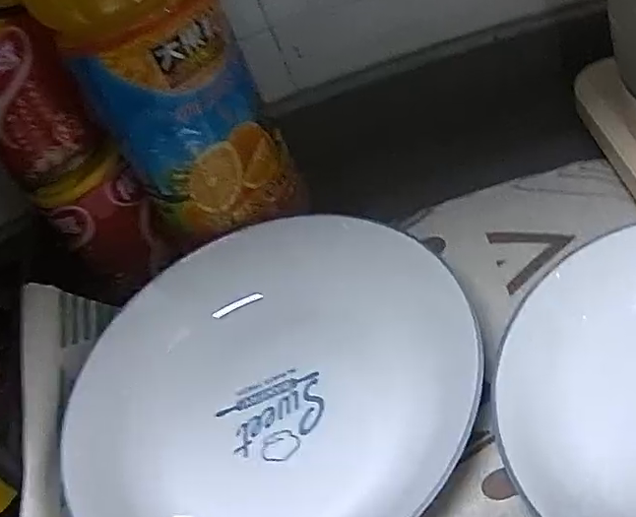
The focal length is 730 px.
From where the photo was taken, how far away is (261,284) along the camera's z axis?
387 mm

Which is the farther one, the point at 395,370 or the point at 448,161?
the point at 448,161

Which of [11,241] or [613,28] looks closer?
[613,28]

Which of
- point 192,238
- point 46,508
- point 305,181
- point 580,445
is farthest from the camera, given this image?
point 305,181

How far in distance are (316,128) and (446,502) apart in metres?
0.254

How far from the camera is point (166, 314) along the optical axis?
388mm

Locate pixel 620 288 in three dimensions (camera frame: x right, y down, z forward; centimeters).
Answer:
(13.6, 1.1, 31.1)

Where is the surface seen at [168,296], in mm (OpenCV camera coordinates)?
(-81, 20, 391)

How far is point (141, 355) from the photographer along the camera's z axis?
0.378 metres

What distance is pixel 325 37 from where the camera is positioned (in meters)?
0.444

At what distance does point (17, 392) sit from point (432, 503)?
213 mm

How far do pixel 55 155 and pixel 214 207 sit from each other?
95 millimetres

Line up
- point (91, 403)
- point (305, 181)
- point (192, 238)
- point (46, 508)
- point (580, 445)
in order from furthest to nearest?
point (305, 181)
point (192, 238)
point (91, 403)
point (46, 508)
point (580, 445)

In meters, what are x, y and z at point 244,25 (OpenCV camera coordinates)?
(-0.046, -0.143, 0.431)

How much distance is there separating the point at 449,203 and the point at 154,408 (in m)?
0.196

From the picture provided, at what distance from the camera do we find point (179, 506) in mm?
335

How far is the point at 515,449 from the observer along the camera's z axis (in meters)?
0.268

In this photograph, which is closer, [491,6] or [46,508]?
[46,508]

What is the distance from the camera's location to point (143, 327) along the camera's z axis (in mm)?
384

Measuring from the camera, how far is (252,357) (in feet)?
1.233

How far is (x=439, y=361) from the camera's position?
0.315 metres

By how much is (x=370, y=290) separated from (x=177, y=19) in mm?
161

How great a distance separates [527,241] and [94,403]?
0.239m
